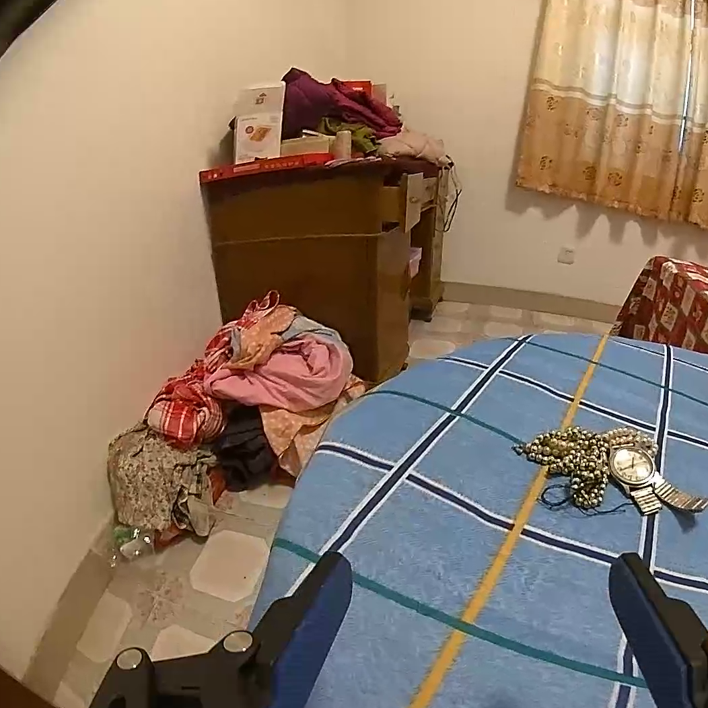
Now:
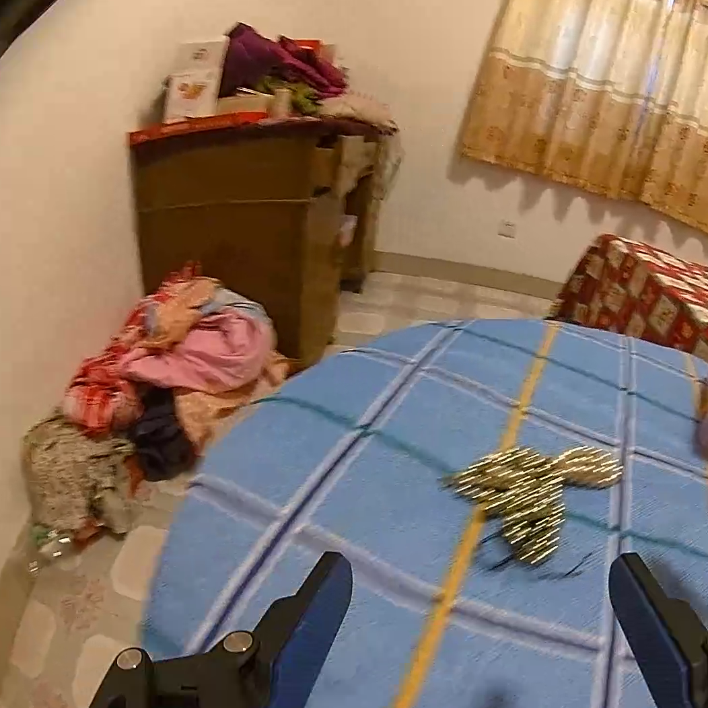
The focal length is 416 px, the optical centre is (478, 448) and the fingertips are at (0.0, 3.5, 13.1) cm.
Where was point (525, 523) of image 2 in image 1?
[578, 479]
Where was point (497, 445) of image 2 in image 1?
[557, 427]
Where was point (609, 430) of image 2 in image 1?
[648, 417]
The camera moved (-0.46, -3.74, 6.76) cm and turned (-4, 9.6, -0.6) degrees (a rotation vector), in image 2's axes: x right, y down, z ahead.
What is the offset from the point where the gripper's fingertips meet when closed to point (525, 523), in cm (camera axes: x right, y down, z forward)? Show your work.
Match in image 1: (578, 479)
Lens distortion: small
Corrected for the turn = (578, 479) rotated by (4, -9.6, 0.6) degrees = (506, 450)
Parallax in y = 450 - 523 = -73 px
Pixels from centre = 450 - 448 = 2 px
Depth = (focal length * move down - pixels from centre * move ahead) / parallax = (416 * (-3.74) - 2 * 6.76) / (-73) = (-1555.84 - 13.52) / (-73) = -1569.36 / (-73) = 21.5 cm
Right of the camera = (x - centre x) * depth / focal length = (525 - 478) * 21.5 / 416 = 2.4 cm
Down from the camera = (y - centre y) * depth / focal length = (523 - 448) * 21.5 / 416 = 3.9 cm
From the fingertips = (right, down, depth) - fingertips = (2.4, 3.9, 21.5) - (0.0, 3.5, 13.1) = (2.4, 0.4, 8.4) cm
Between the fingers? no
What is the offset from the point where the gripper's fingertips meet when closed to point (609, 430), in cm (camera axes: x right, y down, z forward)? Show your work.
Match in image 1: (648, 417)
Lens distortion: small
Corrected for the turn = (648, 417) rotated by (4, -9.6, 0.6) degrees = (573, 391)
Parallax in y = 391 - 430 = -39 px
Pixels from centre = 391 - 448 = -57 px
Depth = (focal length * move down - pixels from centre * move ahead) / parallax = (416 * (-3.74) - (-57) * 6.76) / (-39) = (-1555.84 - (-385.32)) / (-39) = -1170.52 / (-39) = 30.0 cm
Right of the camera ≈ 9.8 cm
Down from the camera ≈ -1.4 cm
From the fingertips = (right, down, depth) - fingertips = (9.8, -1.4, 30.0) - (0.0, 3.5, 13.1) = (9.8, -4.9, 16.9) cm
Between the fingers? no
